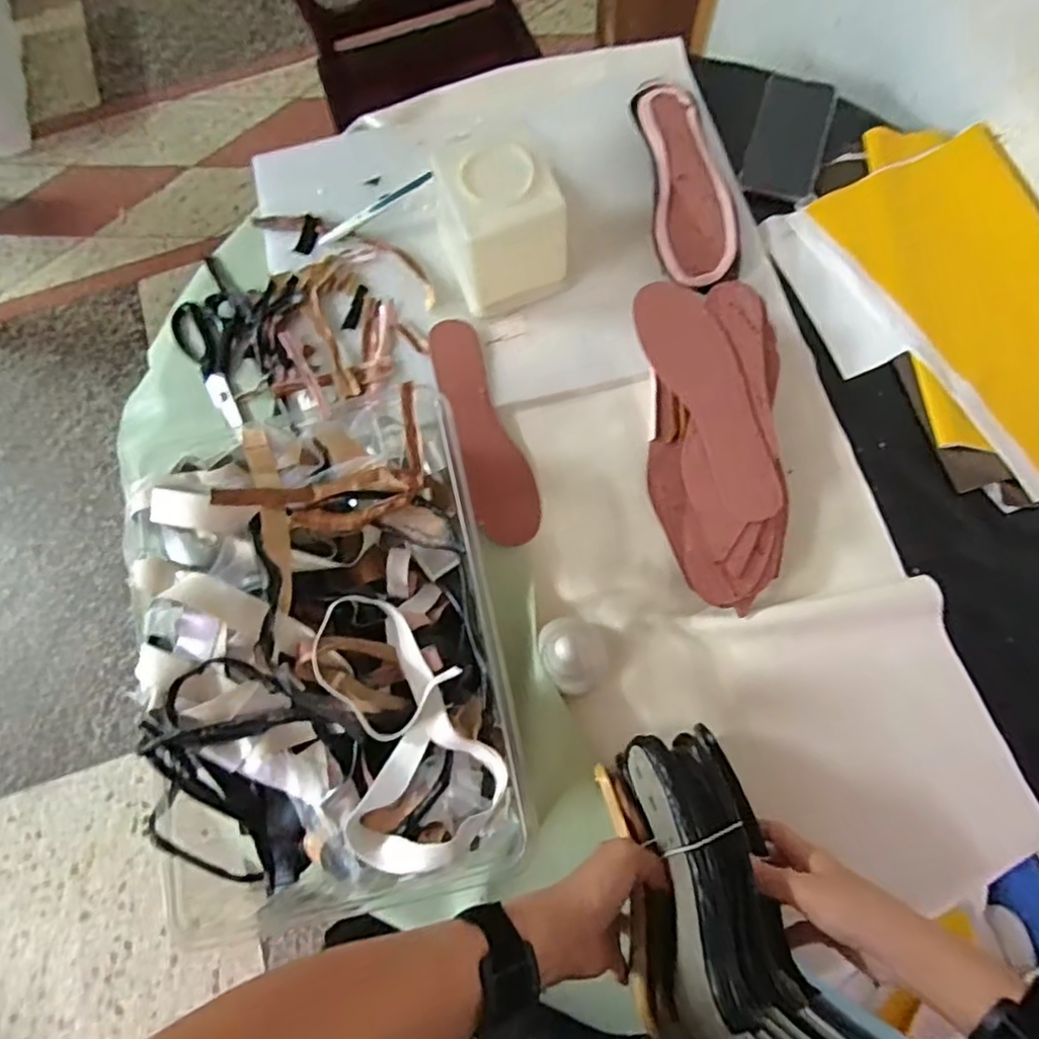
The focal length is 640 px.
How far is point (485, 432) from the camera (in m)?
0.621
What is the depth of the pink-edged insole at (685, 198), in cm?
66.4
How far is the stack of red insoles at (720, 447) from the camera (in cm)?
58.0
